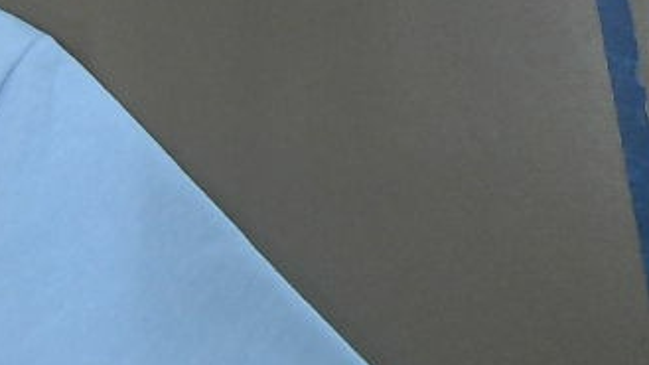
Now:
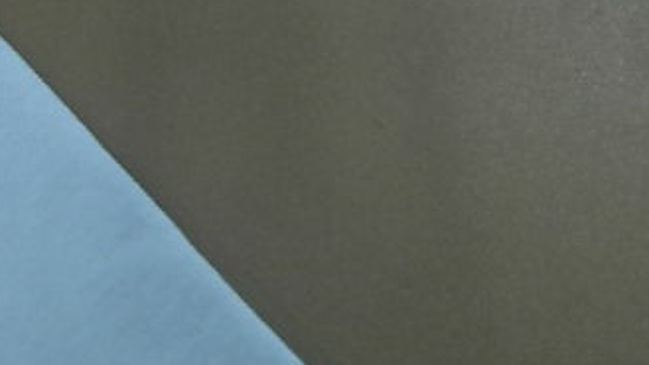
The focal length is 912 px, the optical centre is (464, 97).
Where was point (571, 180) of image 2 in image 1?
[532, 191]
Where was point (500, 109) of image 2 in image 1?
[479, 136]
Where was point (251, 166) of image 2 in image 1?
[294, 184]
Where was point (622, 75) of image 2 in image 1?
[573, 108]
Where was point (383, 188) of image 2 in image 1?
[392, 199]
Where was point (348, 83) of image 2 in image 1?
[365, 119]
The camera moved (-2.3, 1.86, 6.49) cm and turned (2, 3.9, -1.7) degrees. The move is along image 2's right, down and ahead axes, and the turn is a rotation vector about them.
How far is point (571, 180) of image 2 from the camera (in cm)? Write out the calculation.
In image 1: (532, 191)
Lens distortion: small
With the camera's turn undone = (532, 191) rotated by (-2, -3.9, 1.7) degrees = (467, 224)
Disparity in x = 467 − 571 = -104 px
Pixels from centre = 467 − 464 = 3 px
Depth = (focal length × move right − pixels from centre × move ahead) ÷ disparity = (912 × (-2.3) − 3 × 6.49) ÷ (-104) = (-2097.6 − 19.47) ÷ (-104) = -2117.07 ÷ (-104) = 20.4 cm
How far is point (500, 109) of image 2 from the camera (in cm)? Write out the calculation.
In image 1: (479, 136)
Lens distortion: small
With the camera's turn undone = (479, 136) rotated by (-2, -3.9, 1.7) degrees = (415, 168)
Disparity in x = 415 − 500 = -85 px
Pixels from centre = 415 − 464 = -49 px
Depth = (focal length × move right − pixels from centre × move ahead) ÷ disparity = (912 × (-2.3) − (-49) × 6.49) ÷ (-85) = (-2097.6 − (-318.01)) ÷ (-85) = -1779.59 ÷ (-85) = 20.9 cm
